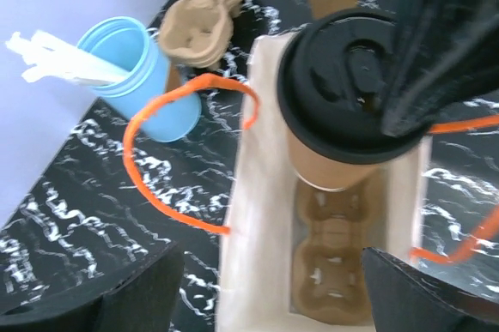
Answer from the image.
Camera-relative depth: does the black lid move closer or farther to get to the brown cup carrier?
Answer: Farther
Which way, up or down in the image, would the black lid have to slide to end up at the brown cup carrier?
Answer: Down
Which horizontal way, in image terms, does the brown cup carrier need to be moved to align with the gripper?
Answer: Left
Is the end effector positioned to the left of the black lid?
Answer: Yes
